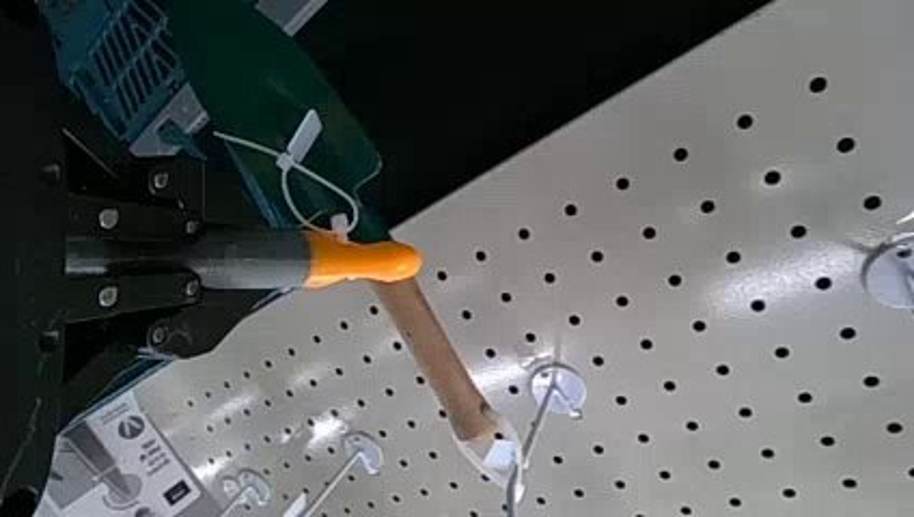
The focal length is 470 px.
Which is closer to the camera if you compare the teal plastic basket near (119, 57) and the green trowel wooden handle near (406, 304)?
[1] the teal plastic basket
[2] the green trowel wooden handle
2
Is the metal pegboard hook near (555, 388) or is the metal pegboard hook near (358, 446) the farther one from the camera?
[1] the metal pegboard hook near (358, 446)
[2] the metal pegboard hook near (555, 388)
1
